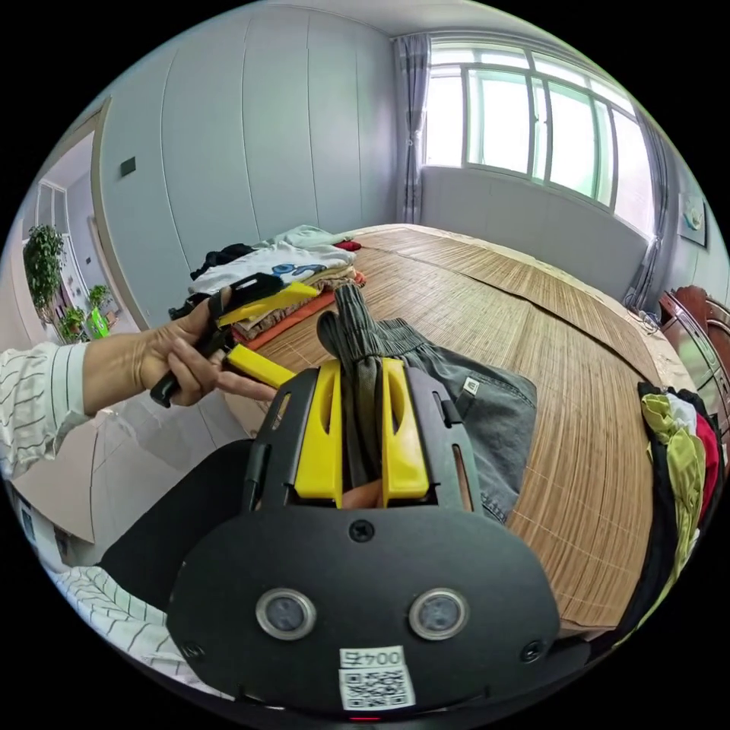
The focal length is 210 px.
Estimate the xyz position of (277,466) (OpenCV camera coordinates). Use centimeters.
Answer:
(-3.1, 3.2, 6.5)

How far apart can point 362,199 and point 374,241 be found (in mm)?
1340

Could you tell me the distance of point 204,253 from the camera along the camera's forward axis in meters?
1.12

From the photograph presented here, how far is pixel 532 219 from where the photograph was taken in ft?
4.42

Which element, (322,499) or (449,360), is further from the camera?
(449,360)

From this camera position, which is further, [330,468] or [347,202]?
[347,202]

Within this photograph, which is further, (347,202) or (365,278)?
(347,202)

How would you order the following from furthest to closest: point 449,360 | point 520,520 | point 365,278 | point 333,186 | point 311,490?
1. point 333,186
2. point 365,278
3. point 449,360
4. point 520,520
5. point 311,490

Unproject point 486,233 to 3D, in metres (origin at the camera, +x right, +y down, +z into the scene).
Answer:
(1.239, -1.447, 1.738)

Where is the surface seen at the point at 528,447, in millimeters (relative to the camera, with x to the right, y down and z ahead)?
(230, 107, 241)

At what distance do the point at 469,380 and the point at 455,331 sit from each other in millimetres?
221

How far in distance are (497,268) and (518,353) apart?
66.4cm

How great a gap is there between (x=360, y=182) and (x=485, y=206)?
130.7 centimetres

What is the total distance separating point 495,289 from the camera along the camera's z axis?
2.180 feet

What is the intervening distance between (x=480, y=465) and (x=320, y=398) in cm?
23.1

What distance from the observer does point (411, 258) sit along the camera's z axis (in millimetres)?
858

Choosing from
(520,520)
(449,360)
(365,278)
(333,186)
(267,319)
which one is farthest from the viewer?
(333,186)

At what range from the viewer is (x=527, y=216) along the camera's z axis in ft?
4.48

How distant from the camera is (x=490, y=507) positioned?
183 mm

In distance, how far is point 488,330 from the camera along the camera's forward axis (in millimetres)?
486

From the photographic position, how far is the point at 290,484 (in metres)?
0.06

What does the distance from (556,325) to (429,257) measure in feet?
2.01

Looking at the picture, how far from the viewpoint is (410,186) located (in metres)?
1.86
